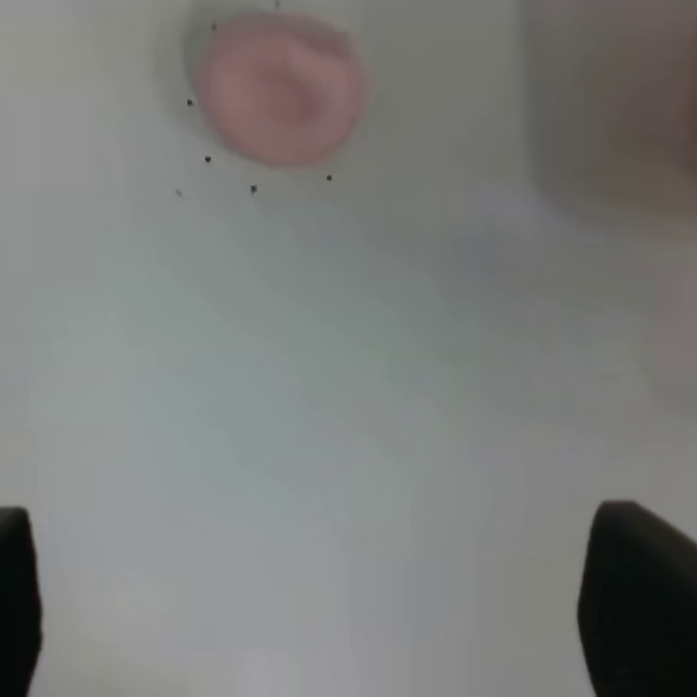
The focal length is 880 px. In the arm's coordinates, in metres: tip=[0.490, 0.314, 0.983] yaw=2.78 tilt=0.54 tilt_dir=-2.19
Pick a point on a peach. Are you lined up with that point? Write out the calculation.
Peach: at (279, 86)
Where the gripper would land: (204, 494)
Offset right in the picture ~ 0.033 m
Offset up in the picture ~ 0.185 m
Picture right, in the arm's axes = (cos(yaw), sin(yaw)) = (cos(2.78), sin(2.78)) = (-0.935, 0.354)
Picture up, in the arm's axes = (-sin(yaw), cos(yaw)) = (-0.354, -0.935)
Move = offset right * picture right + offset up * picture up = 0.033 * (-0.935, 0.354) + 0.185 * (-0.354, -0.935) = (-0.096, -0.161) m
Goal = tip + move = (0.490, 0.314) + (-0.096, -0.161) = (0.394, 0.153) m
Length of the move = sqrt((-0.096)**2 + (-0.161)**2) = 0.187 m
Lined up (within 0.02 m)? 0.187 >= 0.02, so no
